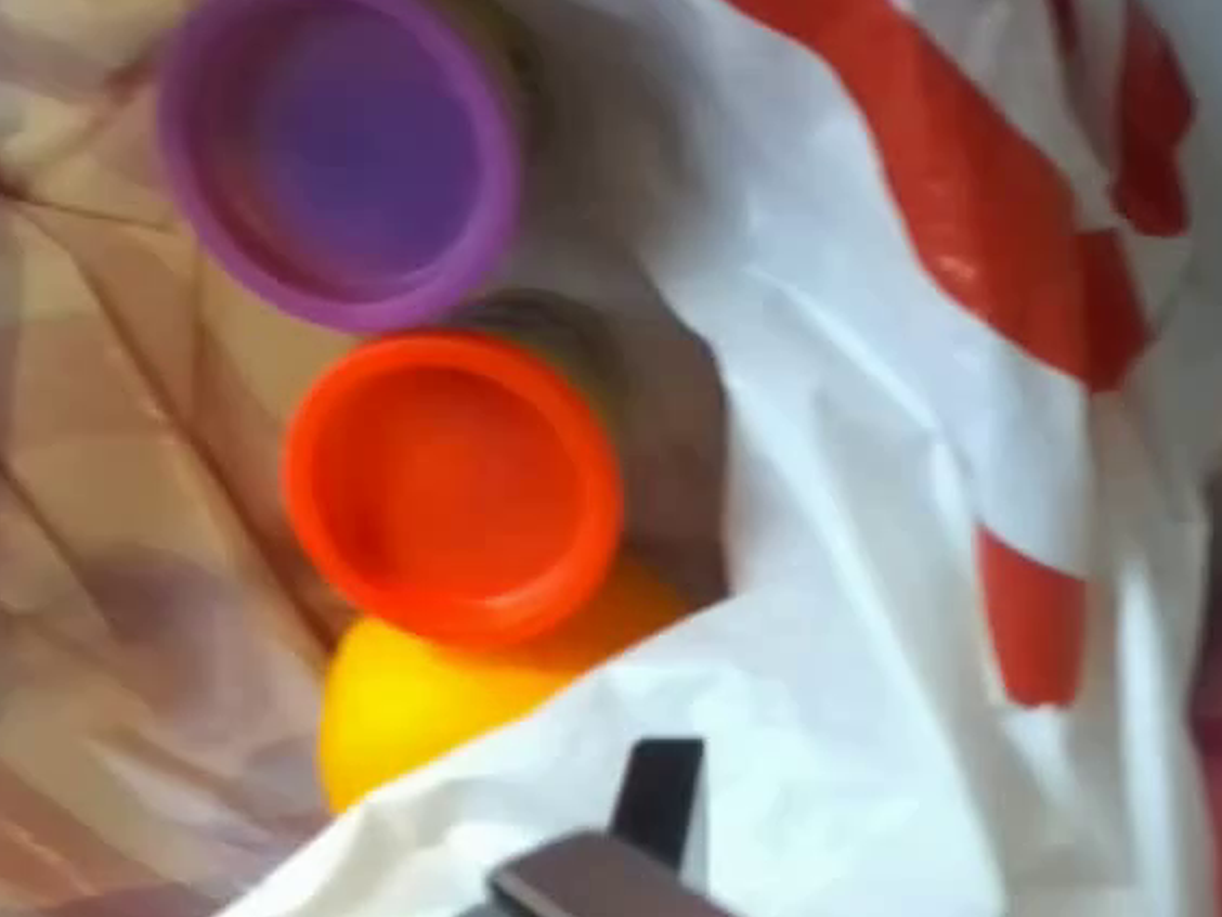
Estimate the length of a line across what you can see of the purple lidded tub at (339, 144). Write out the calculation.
True size ≈ 4.8 cm
Opposite edges: (216, 255), (462, 33)
Apparent size = sqrt((462 - 216)^2 + (255 - 33)^2) = 331 px
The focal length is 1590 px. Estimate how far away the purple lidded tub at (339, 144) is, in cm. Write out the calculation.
Distance from the camera = focal length * true size / apparent size = 1590 * 4.8 / 331 = 23.1 cm
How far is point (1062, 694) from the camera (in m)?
0.20
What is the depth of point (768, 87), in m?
0.21
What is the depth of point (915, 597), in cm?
20.8
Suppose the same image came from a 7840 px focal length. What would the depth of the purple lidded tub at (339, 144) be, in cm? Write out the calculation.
Distance from the camera = focal length * true size / apparent size = 7840 * 4.8 / 331 = 113.7 cm
